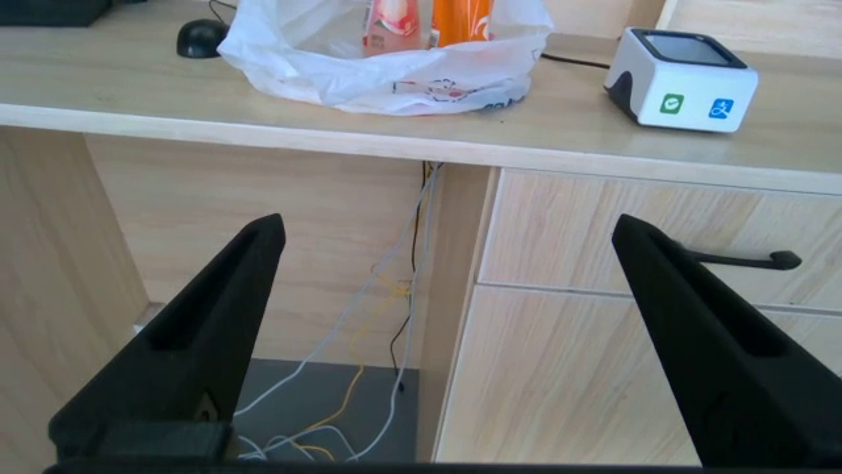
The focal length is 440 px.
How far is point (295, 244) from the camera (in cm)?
104.4
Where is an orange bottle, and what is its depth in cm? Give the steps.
Position in the image: (454, 20)
Edge pixels: (433, 23), (488, 23)
Apparent size = 488 - 433 = 55 px
Actual size ≈ 5.4 cm
Depth = focal length × actual size / apparent size = 440 × 5.4 / 55 = 43.2 cm
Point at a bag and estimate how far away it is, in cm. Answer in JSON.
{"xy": [329, 80], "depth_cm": 30.7}
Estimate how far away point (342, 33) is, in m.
0.524
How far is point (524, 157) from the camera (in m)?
0.363
